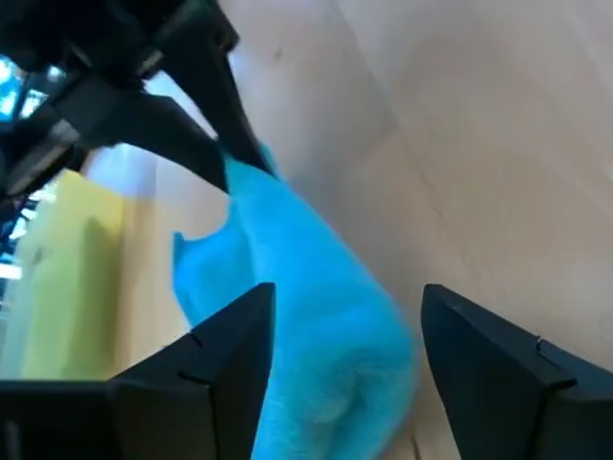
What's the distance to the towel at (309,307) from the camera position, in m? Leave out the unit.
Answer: 0.132
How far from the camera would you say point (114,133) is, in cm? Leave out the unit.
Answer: 16.5
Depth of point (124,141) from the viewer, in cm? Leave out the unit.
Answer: 16.8
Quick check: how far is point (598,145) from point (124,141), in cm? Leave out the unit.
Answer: 16.6
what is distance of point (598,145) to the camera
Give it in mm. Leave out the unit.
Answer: 115
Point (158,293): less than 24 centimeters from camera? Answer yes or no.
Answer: no
